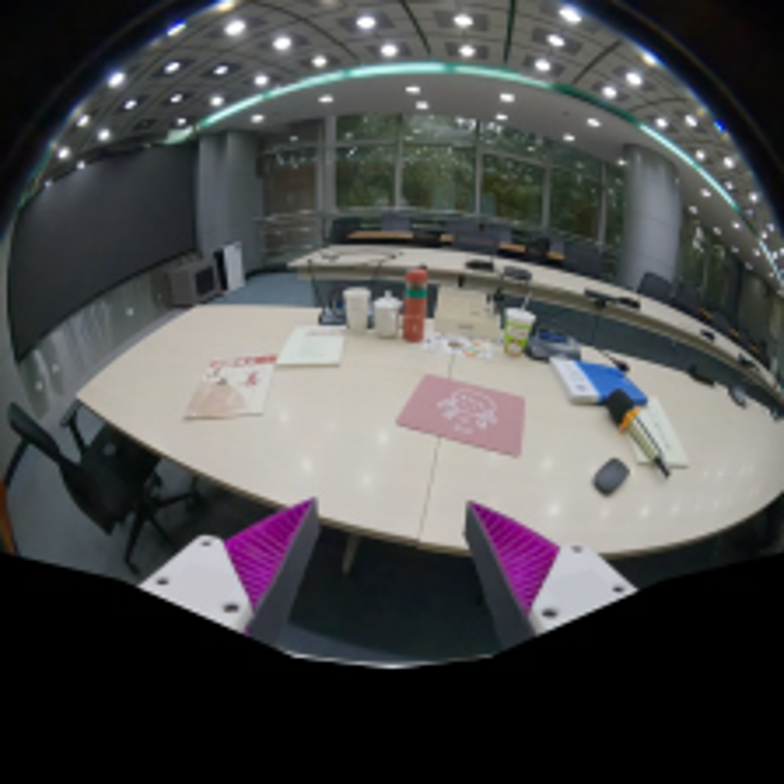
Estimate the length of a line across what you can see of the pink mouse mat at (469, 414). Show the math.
Actual span ≈ 25.7 cm
Edges: (409, 399), (521, 427)
Span in pixels = sqrt((521 - 409)^2 + (427 - 399)^2) = 115 px
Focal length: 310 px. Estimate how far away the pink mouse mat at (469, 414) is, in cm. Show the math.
Depth = focal length * actual span / span in pixels = 310 * 25.7 / 115 = 69.3 cm
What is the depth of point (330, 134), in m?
3.87
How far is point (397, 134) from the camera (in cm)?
387.2
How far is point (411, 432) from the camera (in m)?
0.61
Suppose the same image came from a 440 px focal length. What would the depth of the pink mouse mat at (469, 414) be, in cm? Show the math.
Depth = focal length * actual span / span in pixels = 440 * 25.7 / 115 = 98.3 cm
